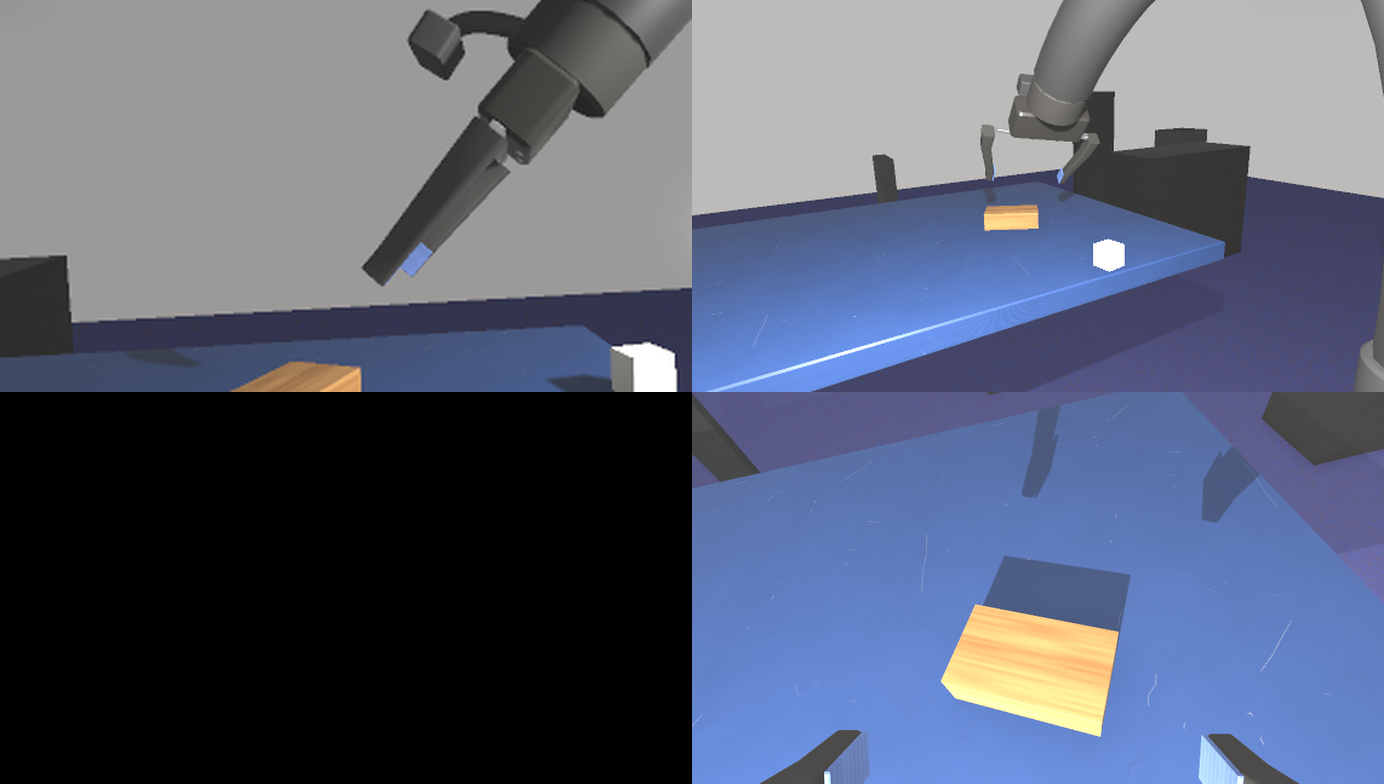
Distance between the surface at (757, 681) and the block at pixel (1033, 668) please
Say it as you would aloud.
eight inches

Distance from the surface at (1327, 757) to the surface at (877, 453)? Say it as you would aloud.
eighteen inches

From where this photo was taken, how far away is the surface at (898, 769)? Say it as you would aloud.
eight inches

Of the two, the surface at (1026, 493) and the block at pixel (1033, 668), which one is farther back?
the surface at (1026, 493)

